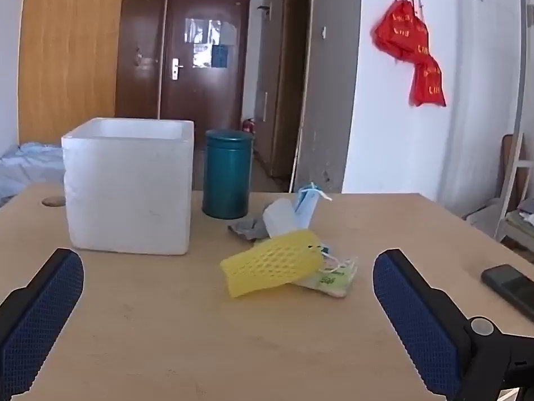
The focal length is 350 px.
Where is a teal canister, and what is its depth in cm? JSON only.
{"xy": [228, 173], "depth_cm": 58.6}
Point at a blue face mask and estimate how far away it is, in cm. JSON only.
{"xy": [308, 203], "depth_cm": 50.5}
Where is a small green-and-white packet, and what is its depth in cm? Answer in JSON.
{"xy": [333, 276], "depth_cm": 39.6}
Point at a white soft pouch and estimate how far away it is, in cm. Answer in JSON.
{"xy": [278, 218], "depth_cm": 47.5}
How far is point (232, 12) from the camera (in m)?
4.095
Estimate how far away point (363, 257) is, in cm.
47.6
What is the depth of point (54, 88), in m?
1.693
